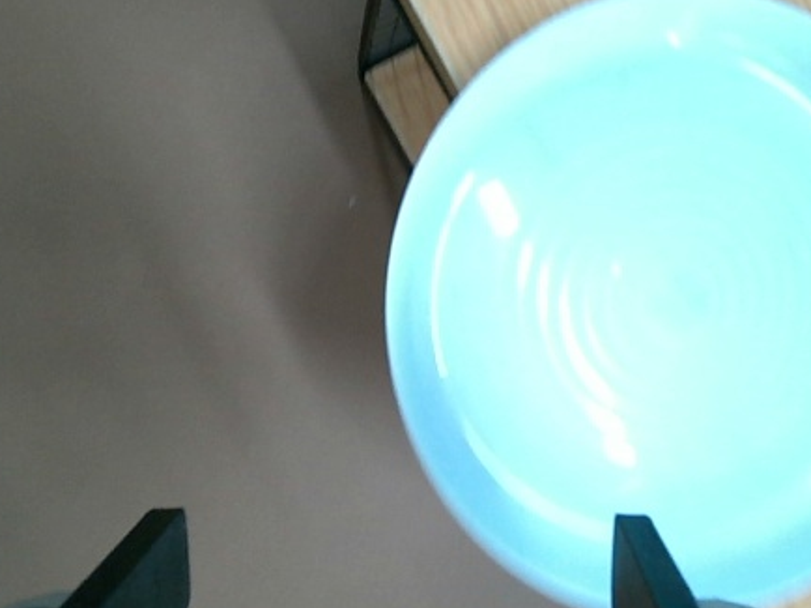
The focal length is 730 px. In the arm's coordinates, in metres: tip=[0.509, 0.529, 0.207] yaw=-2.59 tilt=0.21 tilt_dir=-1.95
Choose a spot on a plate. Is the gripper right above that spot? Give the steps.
Plate: pixel (684, 289)
Going straight down, the gripper lands at: (362, 388)
Error right in the image ≈ 0.092 m
Error up in the image ≈ 0.052 m
Image right, in the arm's axes = (cos(yaw), sin(yaw)) = (cos(-2.59), sin(-2.59)) = (-0.852, -0.524)
Image up, in the arm's axes = (-sin(yaw), cos(yaw)) = (0.524, -0.852)
Move = error right × image right + error up × image up = 0.092 × (-0.852, -0.524) + 0.052 × (0.524, -0.852) = (-0.051, -0.093) m
Target = tip + move = (0.509, 0.529) + (-0.051, -0.093) = (0.458, 0.436) m
Length of the move = √((-0.051)² + (-0.093)²) = 0.106 m
Lined up (within 0.02 m)? 0.106 ≥ 0.02, so no
